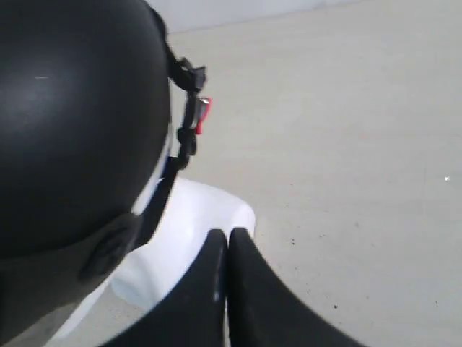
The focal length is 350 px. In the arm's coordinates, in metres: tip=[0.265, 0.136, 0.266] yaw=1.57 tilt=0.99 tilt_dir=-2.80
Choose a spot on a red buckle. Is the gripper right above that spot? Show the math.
Red buckle: at (203, 115)
Spot straight below the gripper: (358, 335)
Error right in the picture ≈ -0.058 m
Error up in the picture ≈ 0.133 m
Picture right, in the arm's axes = (cos(yaw), sin(yaw)) = (cos(1.57), sin(1.57)) = (0.001, 1.000)
Picture up, in the arm's axes = (-sin(yaw), cos(yaw)) = (-1.000, 0.001)
Move = error right × picture right + error up × picture up = -0.058 × (0.001, 1.000) + 0.133 × (-1.000, 0.001) = (-0.133, -0.058) m
Goal = tip + move = (0.265, 0.136) + (-0.133, -0.058) = (0.132, 0.078) m
Length of the move = √((-0.133)² + (-0.058)²) = 0.145 m
Lined up (within 0.02 m)? 0.145 ≥ 0.02, so no
